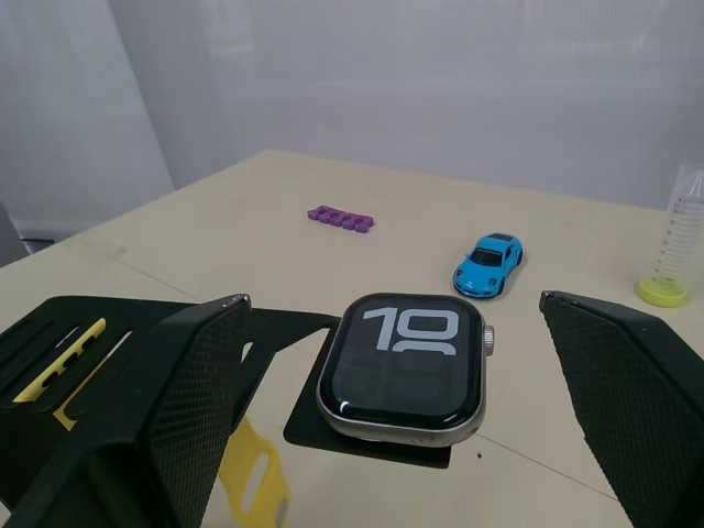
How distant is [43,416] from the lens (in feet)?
0.386

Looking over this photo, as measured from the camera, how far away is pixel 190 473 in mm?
70

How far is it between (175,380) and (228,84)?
3.082 ft

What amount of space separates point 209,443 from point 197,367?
1.5cm

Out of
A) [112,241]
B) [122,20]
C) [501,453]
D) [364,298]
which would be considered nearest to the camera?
[364,298]

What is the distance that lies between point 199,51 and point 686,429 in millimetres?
1005

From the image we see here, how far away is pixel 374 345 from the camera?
11.2cm

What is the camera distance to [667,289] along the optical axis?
0.379m

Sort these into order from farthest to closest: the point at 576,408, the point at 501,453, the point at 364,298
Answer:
the point at 501,453 > the point at 364,298 > the point at 576,408

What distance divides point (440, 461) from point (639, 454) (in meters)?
0.040

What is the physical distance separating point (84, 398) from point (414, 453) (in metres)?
0.091

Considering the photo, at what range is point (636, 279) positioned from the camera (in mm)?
413

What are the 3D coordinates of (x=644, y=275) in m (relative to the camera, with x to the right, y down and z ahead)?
(0.266, 0.010, 0.396)

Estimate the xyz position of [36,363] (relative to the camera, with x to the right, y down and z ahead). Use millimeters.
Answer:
(-91, 29, 125)

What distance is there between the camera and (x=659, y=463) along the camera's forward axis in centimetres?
6.6

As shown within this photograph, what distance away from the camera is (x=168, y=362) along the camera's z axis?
2.62 inches

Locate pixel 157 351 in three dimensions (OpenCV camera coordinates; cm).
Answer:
(-3.1, 1.4, 6.9)

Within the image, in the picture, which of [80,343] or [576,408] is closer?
[576,408]

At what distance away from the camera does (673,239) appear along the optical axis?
37.3 centimetres

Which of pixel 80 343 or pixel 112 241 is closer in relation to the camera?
pixel 80 343

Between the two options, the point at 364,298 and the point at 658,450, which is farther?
the point at 364,298

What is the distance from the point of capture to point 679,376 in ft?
0.207

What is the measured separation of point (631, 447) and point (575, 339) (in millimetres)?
23
